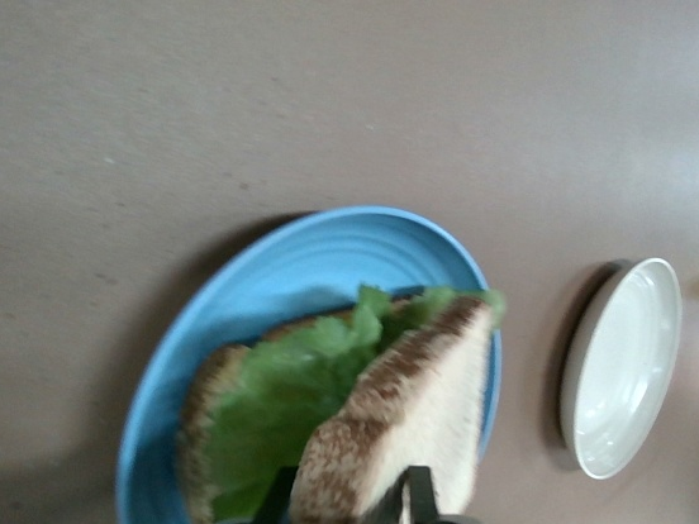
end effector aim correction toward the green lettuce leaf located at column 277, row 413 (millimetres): left by 30, up by 22
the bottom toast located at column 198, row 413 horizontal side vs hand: left
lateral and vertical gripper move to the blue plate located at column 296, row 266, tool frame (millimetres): left by 27, up by 76
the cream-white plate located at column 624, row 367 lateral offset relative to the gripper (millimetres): right by 238
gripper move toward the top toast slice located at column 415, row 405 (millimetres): right by 19, up by 34, back by 11
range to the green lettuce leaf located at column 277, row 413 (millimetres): 181
